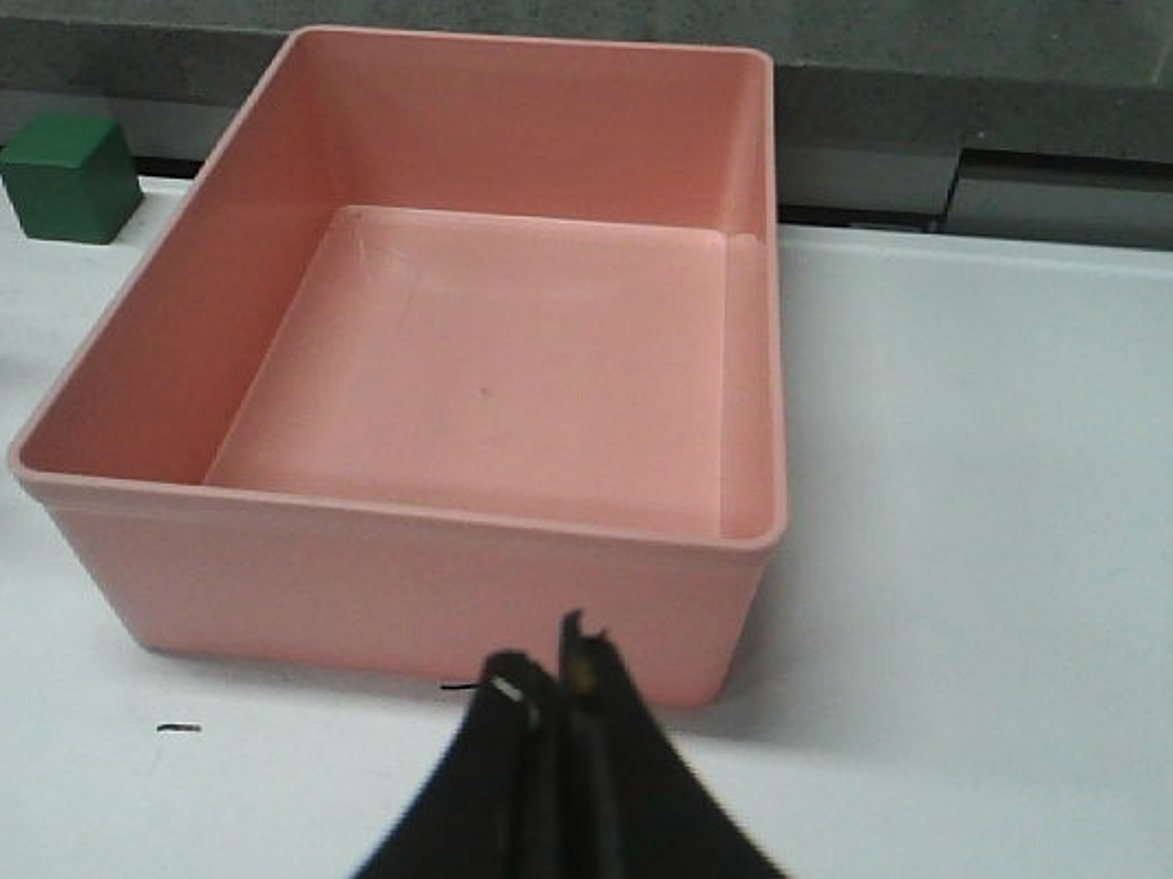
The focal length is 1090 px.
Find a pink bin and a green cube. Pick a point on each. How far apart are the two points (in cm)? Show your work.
Pink bin: at (431, 387), depth ≈ 50.4 cm
Green cube: at (67, 166), depth ≈ 55.8 cm
Offset in the image plane ≈ 22.2 cm
Depth offset = 55.8 − 50.4 = 5.4 cm
Straight-line distance = √(offset in the image plane² + depth offset²) = √(22.2² + 5.4²) = 22.8 cm
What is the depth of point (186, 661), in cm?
40.3
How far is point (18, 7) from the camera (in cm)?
58.5
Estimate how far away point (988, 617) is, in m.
0.41
